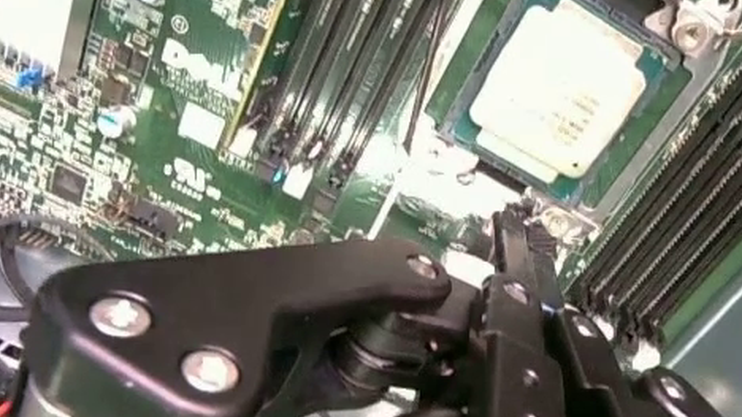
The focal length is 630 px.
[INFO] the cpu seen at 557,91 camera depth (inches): 7.3
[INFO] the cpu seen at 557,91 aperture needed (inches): 1.6
